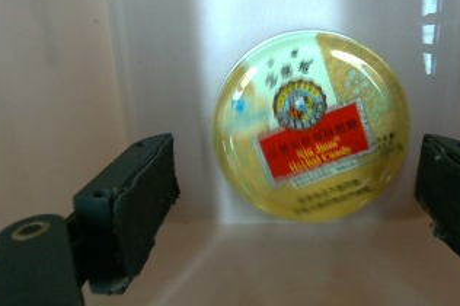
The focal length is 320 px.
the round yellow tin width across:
7 cm
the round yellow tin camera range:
11 cm
